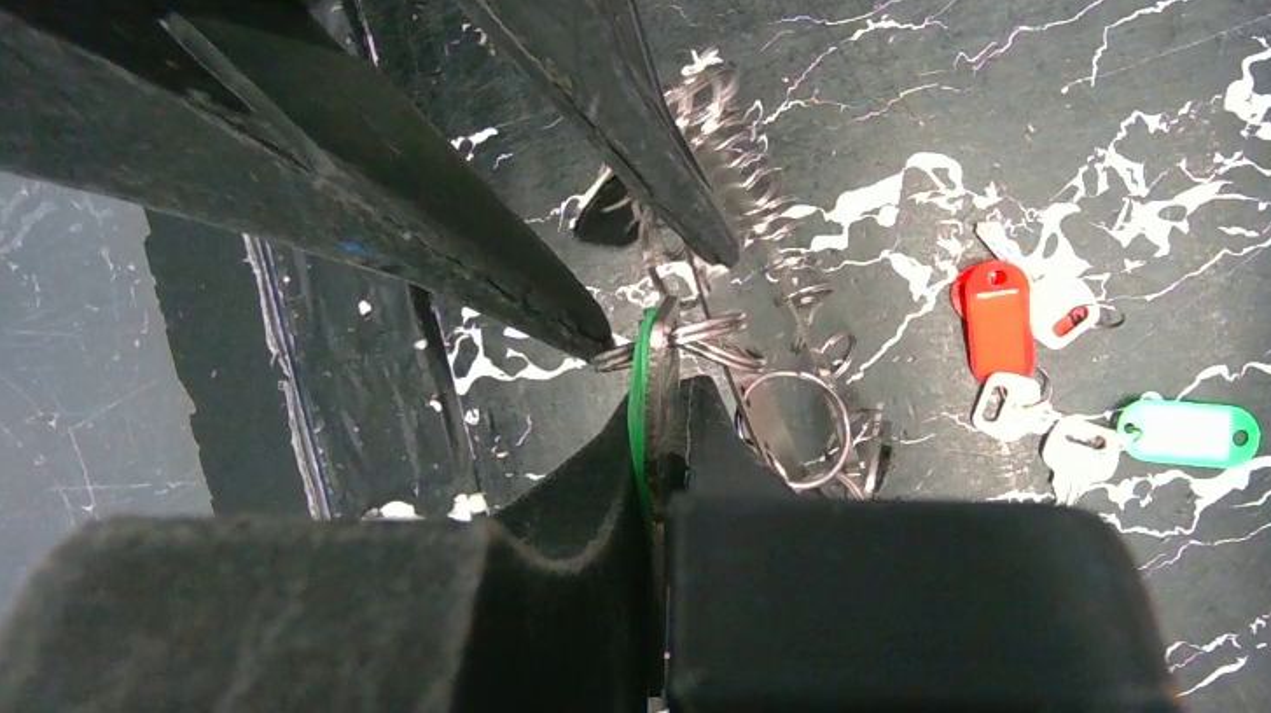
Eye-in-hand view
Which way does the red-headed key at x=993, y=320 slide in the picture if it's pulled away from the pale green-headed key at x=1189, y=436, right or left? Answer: Left
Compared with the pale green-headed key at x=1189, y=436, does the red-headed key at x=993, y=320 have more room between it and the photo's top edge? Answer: No
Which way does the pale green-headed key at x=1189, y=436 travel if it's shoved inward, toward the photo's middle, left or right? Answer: Left
